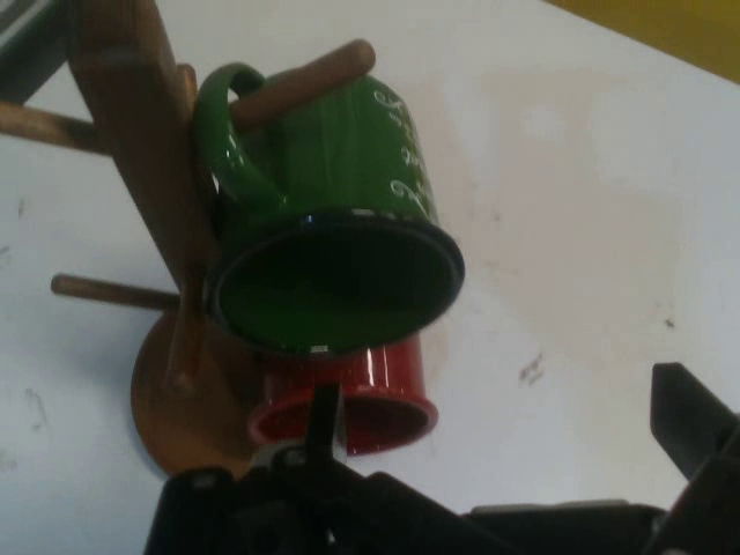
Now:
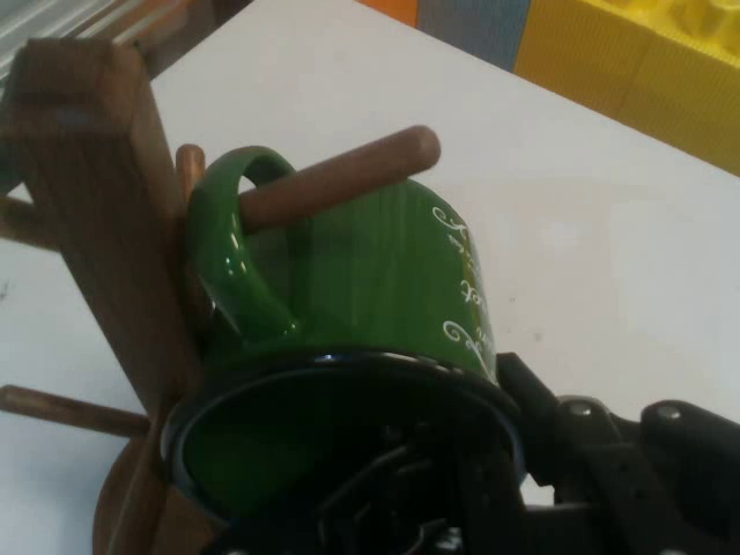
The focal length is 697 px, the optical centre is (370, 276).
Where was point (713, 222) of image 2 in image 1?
[663, 102]
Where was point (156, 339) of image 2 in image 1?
[183, 220]
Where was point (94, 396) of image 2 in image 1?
hidden
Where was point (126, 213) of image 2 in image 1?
[158, 122]
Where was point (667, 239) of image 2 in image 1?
[620, 121]
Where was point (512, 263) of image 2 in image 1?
[479, 152]
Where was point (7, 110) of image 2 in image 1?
[72, 52]
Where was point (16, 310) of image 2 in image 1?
[37, 224]
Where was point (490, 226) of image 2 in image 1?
[459, 119]
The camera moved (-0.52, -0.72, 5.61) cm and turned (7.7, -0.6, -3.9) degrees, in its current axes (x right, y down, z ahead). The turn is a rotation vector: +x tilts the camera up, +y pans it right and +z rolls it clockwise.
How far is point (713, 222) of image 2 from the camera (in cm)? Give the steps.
Match in image 1: (663, 102)
Lens distortion: small
Without the rotation = (663, 102) rotated by (-7.7, 0.6, 3.9) degrees = (673, 218)
Parallax in x = 673 - 713 = -40 px
Pixels from centre = 673 - 370 = 303 px
Depth = (focal length × move right - pixels from centre × move ahead) / parallax = (697 × (-0.52) - 303 × 5.61) / (-40) = (-362.44 - 1699.83) / (-40) = -2062.27 / (-40) = 51.6 cm
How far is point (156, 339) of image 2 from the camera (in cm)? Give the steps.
Match in image 1: (183, 220)
Lens distortion: small
Without the rotation = (183, 220) rotated by (-7.7, 0.6, 3.9) degrees = (192, 302)
Parallax in y = 302 - 339 = -37 px
Pixels from centre = 302 - 276 = 26 px
Depth = (focal length × move down - pixels from centre × move ahead) / parallax = (697 × (-0.72) - 26 × 5.61) / (-37) = (-501.84 - 145.86) / (-37) = -647.7 / (-37) = 17.5 cm
